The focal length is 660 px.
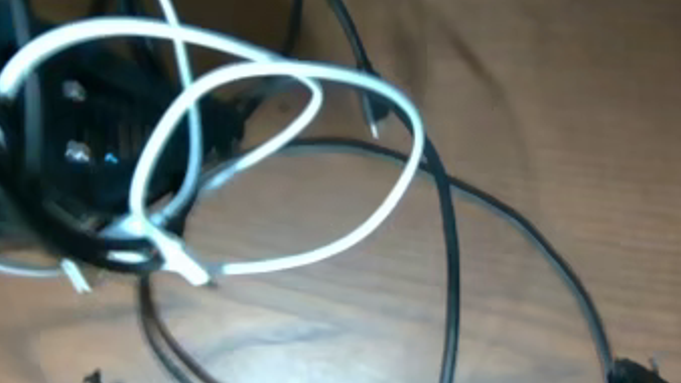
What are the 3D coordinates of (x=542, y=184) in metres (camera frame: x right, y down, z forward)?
(0.098, -0.003, 0.313)

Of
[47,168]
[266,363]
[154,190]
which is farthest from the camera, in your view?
[266,363]

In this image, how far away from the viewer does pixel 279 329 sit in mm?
331

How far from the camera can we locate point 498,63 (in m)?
0.321

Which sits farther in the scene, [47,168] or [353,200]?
[353,200]

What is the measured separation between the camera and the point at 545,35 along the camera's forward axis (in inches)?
12.52

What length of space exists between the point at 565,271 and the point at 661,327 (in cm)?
5.1

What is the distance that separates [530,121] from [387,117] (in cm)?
7.0

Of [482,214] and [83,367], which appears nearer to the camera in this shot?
[482,214]

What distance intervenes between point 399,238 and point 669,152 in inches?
5.29

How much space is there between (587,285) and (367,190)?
4.52 inches

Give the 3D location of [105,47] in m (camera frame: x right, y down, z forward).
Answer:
(-0.078, -0.048, 0.220)

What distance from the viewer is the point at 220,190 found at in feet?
1.120

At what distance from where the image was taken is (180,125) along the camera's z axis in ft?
0.750

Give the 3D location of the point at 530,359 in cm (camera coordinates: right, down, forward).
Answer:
(9.1, 8.0, 30.9)

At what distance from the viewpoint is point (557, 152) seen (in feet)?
1.027

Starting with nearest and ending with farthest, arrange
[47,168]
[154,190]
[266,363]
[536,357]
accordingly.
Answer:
[47,168] → [154,190] → [536,357] → [266,363]

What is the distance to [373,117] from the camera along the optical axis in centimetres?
32.8

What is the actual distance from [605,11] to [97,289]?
0.295 m

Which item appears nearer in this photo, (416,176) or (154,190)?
(154,190)

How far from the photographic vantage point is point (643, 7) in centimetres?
31.1

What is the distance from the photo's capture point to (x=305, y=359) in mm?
328

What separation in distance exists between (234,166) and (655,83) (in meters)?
0.202
